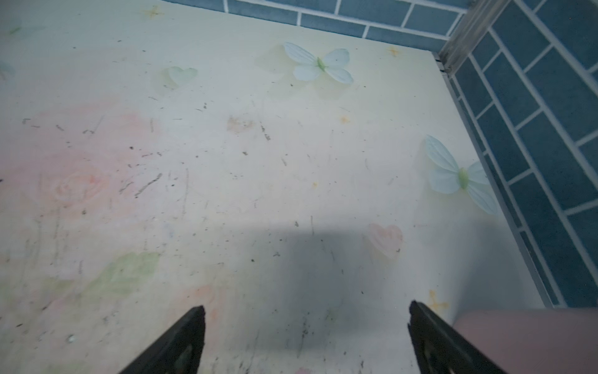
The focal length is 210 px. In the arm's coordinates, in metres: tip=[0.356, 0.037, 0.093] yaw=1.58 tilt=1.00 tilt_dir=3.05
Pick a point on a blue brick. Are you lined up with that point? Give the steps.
Blue brick: at (547, 72)
Spot straight below the gripper: (287, 318)
Offset right in the picture ~ 0.345 m
Offset up in the picture ~ 0.281 m
Picture right, in the arm's axes = (cos(yaw), sin(yaw)) = (cos(1.58), sin(1.58)) = (-0.009, 1.000)
Picture up, in the arm's axes = (-sin(yaw), cos(yaw)) = (-1.000, -0.009)
Move = offset right * picture right + offset up * picture up = 0.345 * (-0.009, 1.000) + 0.281 * (-1.000, -0.009) = (-0.284, 0.342) m
Target = tip + move = (0.356, 0.037) + (-0.284, 0.342) = (0.072, 0.379) m
Distance to move = sqrt((-0.284)**2 + 0.342**2) = 0.445 m
Lined up (within 0.02 m)? 0.445 >= 0.02, so no
